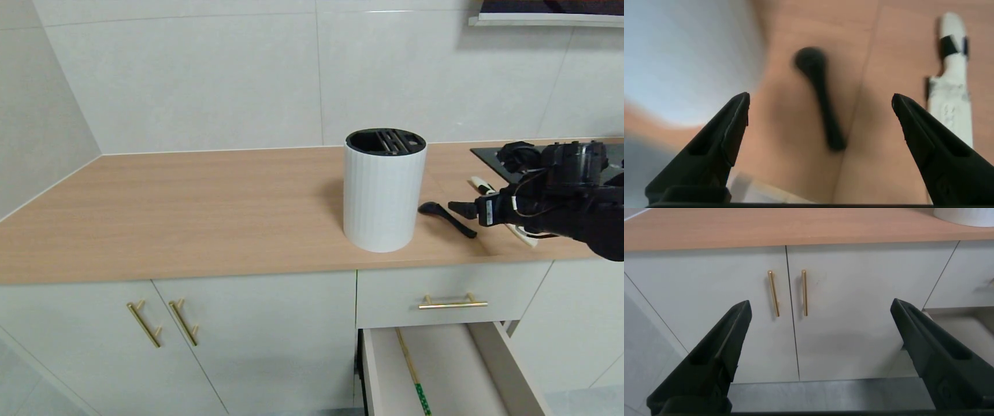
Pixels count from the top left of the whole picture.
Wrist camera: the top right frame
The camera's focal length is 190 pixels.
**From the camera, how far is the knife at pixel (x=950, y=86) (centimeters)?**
22.7

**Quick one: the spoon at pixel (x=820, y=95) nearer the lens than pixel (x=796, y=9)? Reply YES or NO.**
YES

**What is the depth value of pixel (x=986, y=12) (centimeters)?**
31.7

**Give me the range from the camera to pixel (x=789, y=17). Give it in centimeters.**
28.0

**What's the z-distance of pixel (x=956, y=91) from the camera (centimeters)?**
22.5

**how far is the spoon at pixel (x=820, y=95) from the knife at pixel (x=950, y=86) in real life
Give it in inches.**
6.3

